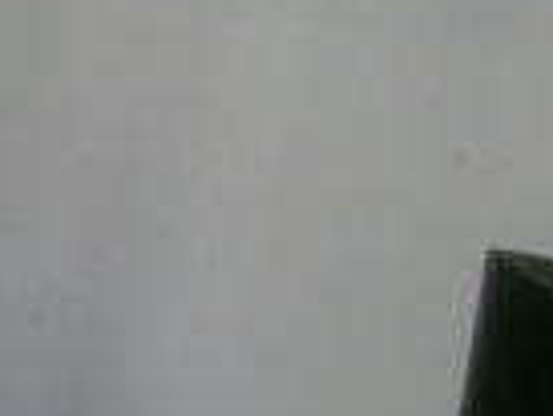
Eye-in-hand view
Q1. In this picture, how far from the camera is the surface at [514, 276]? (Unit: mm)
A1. 102 millimeters

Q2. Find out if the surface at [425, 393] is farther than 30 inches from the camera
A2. no

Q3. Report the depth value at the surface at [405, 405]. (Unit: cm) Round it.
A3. 31 centimeters

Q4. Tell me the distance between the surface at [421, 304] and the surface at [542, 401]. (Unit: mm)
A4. 216 millimeters

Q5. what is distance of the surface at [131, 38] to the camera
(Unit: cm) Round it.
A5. 30 centimeters

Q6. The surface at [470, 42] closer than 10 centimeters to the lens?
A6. no

